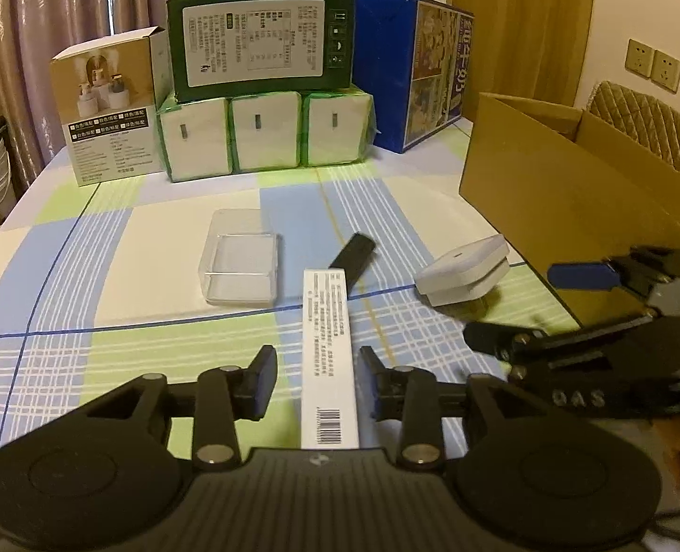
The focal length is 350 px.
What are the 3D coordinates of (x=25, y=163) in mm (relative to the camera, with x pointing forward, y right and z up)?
(956, -1287, 460)

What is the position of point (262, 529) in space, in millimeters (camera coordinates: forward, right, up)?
(43, -11, -39)

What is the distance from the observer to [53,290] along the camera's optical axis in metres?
0.241

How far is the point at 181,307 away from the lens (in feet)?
0.812

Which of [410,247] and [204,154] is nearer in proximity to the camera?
[410,247]

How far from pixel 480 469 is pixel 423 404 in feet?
0.095

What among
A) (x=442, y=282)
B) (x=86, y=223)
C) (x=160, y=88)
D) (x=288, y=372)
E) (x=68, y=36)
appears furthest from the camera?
(x=68, y=36)

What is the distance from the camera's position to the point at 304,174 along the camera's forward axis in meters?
0.406

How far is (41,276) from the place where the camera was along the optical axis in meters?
0.249

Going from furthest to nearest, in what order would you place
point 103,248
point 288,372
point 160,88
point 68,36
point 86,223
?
point 68,36 > point 160,88 > point 86,223 > point 103,248 > point 288,372

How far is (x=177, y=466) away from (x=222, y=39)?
0.378m

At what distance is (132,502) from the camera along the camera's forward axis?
41 mm

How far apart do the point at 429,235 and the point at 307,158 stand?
0.181 meters

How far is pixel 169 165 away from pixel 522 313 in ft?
1.310

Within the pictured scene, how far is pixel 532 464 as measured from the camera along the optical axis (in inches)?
2.08

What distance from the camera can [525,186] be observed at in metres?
0.294

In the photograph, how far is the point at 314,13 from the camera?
298 mm

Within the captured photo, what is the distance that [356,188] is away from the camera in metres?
0.392

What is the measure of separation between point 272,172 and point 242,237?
13.3 cm

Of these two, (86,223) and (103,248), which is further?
(86,223)

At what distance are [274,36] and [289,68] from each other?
4.1 centimetres

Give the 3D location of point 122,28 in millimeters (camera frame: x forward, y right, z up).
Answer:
(836, -761, 887)

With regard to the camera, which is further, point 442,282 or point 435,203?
point 435,203
